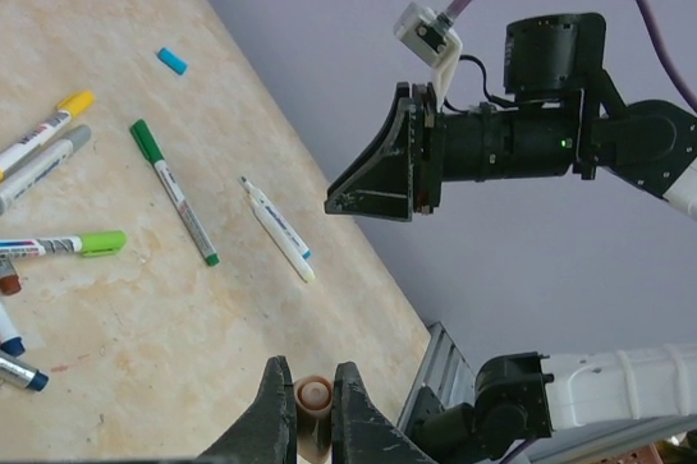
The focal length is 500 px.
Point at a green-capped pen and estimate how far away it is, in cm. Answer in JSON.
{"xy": [140, 131], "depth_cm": 42.1}
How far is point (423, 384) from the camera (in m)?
0.656
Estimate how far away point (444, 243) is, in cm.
78.4
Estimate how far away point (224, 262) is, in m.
0.438
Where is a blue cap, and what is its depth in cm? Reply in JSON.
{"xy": [177, 64], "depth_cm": 53.6}
